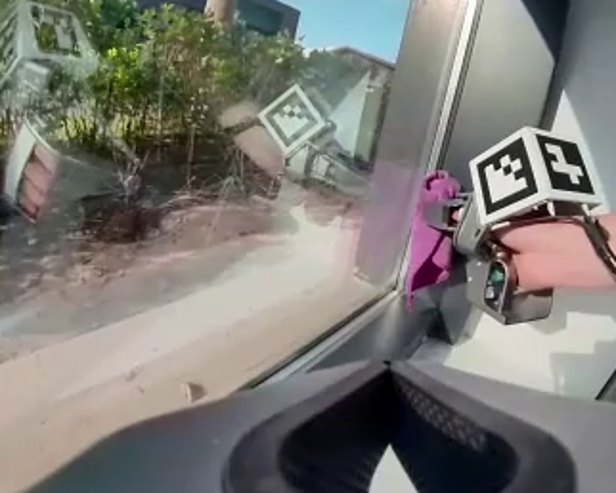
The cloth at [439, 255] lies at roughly 32.5 centimeters from the camera.
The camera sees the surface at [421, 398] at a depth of 8.1 centimeters.
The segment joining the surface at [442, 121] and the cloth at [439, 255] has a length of 18.2 centimeters.
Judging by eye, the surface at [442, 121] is 33.1 centimeters from the camera.
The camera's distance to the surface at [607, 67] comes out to 18.2 centimeters.
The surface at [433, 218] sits 30.3 centimeters from the camera.
